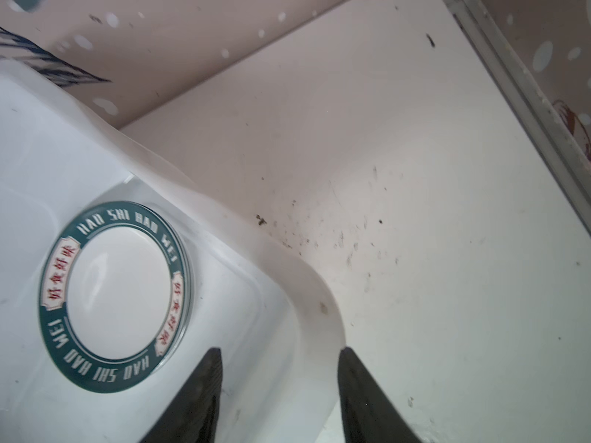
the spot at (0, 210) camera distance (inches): 8.4
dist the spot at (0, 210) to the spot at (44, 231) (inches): 1.9
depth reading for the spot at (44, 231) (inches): 10.2
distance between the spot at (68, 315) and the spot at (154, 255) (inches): 4.9
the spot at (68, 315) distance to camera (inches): 10.5
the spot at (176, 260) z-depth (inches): 9.7
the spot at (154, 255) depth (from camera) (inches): 10.3
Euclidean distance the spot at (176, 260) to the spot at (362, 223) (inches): 7.6
